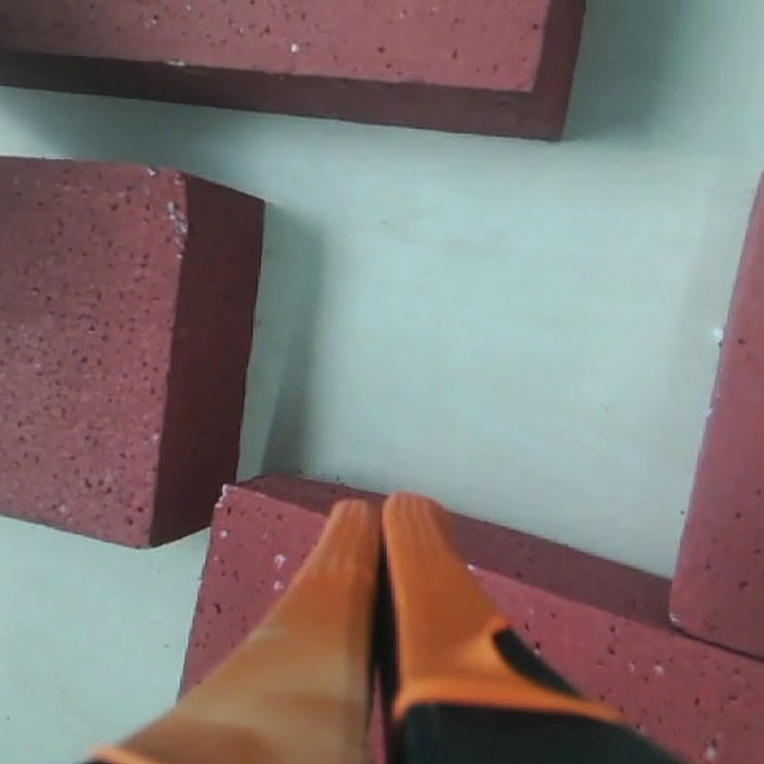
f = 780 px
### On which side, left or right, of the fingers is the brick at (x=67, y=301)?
left

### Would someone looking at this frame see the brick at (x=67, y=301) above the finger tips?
yes

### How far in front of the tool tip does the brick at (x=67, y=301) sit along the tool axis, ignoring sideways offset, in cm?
14.2 cm

